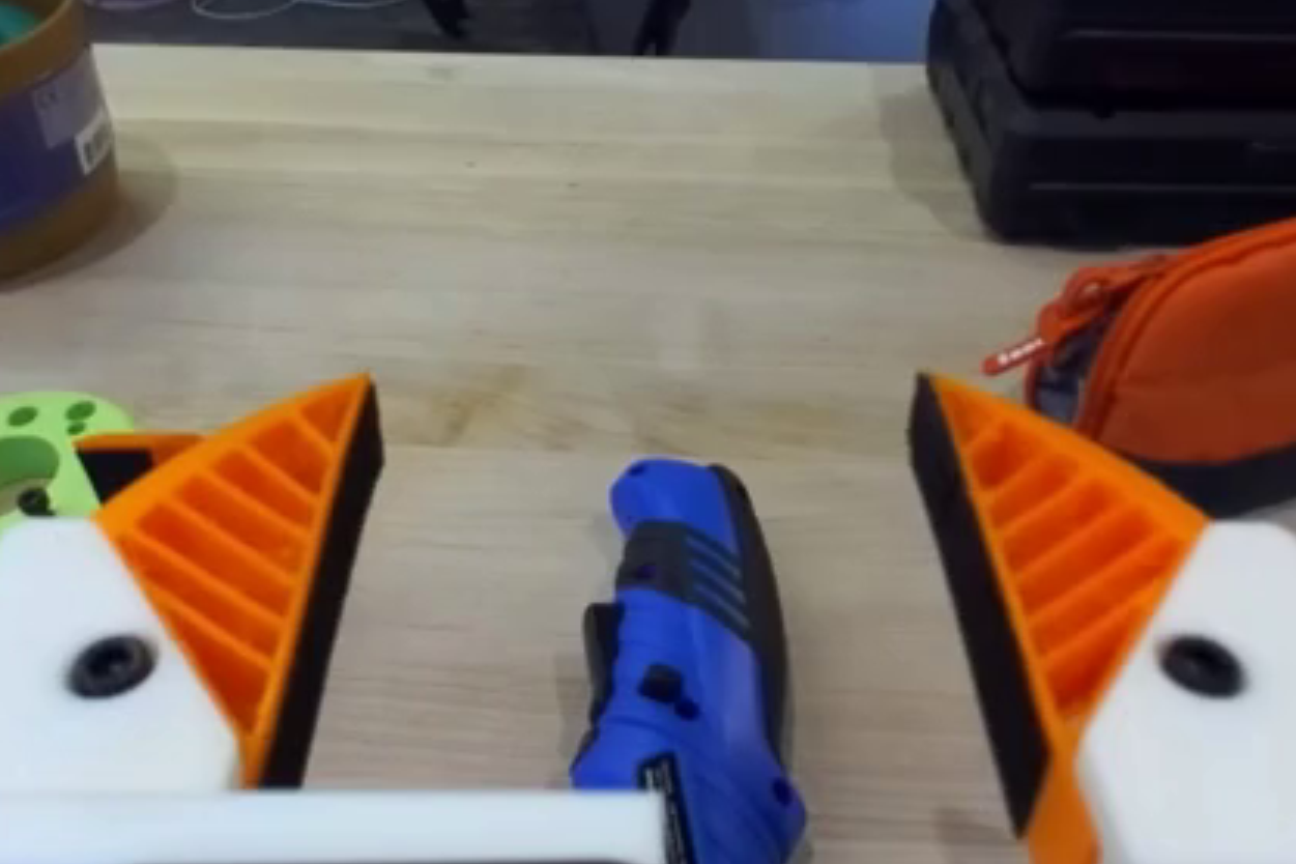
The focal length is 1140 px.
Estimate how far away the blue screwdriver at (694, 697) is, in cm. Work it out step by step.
Actual span ≈ 5.1 cm
Edges: (592, 697), (787, 697)
Span in the image = 787 - 592 = 195 px
Distance from the camera = focal length * actual span / span in the image = 1140 * 5.1 / 195 = 29.8 cm
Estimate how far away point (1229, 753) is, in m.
0.110
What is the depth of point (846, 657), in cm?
33.5
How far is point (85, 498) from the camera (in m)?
0.355
